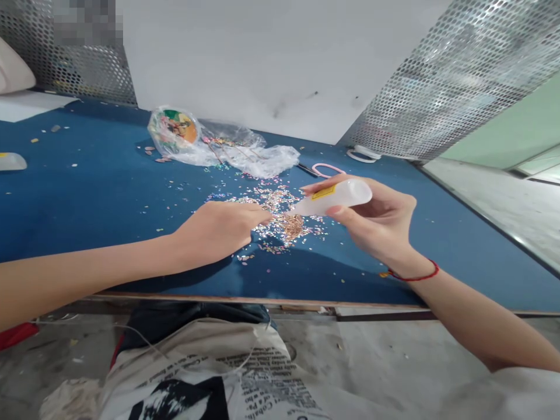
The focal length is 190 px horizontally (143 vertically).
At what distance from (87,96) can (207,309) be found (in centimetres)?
78.2

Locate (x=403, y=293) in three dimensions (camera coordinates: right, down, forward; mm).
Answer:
(158, 147, 284)

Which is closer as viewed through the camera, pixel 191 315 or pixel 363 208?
pixel 363 208

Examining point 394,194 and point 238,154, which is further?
point 238,154

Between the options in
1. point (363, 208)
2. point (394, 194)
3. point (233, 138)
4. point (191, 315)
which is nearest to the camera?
point (394, 194)

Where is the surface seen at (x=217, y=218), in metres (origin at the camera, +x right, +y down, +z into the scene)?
(-0.059, 0.010, 0.167)

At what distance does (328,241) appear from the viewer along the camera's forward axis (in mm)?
304

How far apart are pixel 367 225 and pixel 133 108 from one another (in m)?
0.69

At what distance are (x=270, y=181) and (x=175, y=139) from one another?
0.691 feet

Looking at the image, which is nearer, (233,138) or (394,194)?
(394,194)

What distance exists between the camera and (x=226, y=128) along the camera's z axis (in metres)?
0.49

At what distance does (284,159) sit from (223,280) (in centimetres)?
32.5

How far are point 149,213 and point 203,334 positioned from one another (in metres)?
0.30

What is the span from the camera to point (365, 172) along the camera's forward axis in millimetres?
578

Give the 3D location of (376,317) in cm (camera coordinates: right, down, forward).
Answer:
(54.9, 83.8, 123.0)

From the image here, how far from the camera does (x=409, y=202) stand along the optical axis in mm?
196

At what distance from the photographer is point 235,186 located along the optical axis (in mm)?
332

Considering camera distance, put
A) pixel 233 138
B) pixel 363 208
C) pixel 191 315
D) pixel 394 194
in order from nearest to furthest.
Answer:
pixel 394 194 < pixel 363 208 < pixel 191 315 < pixel 233 138

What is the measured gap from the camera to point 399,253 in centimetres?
21.0

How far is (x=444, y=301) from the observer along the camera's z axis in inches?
10.13

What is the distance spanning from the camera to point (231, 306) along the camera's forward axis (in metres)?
0.40

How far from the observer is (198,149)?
0.37m

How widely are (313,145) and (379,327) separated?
137.7cm
